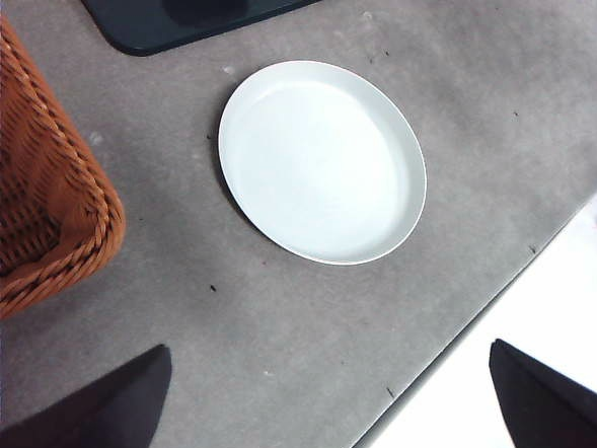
| lens-to-plate at (321, 160) distance | 400mm |
| gripper lateral delta to the plate at (321, 160) | 10mm to the left |
